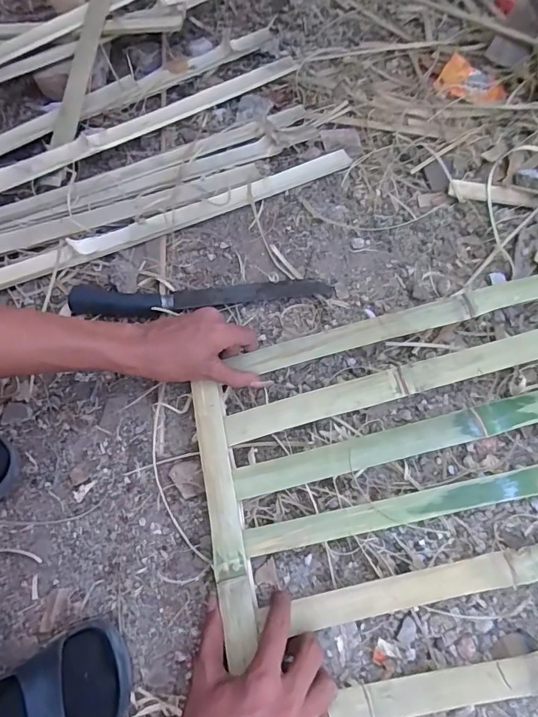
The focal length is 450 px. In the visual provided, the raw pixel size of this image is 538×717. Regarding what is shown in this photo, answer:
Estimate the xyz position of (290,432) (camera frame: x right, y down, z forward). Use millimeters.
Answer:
(22, 78, 473)

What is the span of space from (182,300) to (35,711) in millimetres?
396

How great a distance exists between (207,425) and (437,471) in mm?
235

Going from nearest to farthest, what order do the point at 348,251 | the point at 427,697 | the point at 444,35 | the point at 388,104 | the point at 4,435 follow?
the point at 427,697 → the point at 4,435 → the point at 348,251 → the point at 388,104 → the point at 444,35

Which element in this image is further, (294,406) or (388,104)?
(388,104)

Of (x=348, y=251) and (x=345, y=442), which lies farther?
(x=348, y=251)

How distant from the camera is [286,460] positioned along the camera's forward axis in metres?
0.433

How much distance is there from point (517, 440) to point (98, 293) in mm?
481

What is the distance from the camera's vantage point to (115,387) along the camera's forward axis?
49.9cm

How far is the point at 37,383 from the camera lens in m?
0.499

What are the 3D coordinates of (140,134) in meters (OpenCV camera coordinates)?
(-0.174, -0.304, 0.610)

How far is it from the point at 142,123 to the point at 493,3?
0.625 m

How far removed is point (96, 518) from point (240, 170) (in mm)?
456

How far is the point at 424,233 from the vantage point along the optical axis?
1.880 feet

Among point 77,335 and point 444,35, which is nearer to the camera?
point 77,335

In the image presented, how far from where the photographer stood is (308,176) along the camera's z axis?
598 millimetres

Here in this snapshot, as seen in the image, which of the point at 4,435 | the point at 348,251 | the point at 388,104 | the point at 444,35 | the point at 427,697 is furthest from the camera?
the point at 444,35

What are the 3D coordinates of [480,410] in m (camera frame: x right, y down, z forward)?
(0.206, 0.051, 0.437)

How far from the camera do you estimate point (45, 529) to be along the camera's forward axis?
44.0 centimetres

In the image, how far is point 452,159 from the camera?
0.593 metres

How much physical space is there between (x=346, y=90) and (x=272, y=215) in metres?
0.235

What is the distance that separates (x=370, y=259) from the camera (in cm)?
55.9

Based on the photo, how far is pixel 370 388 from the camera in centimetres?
45.8
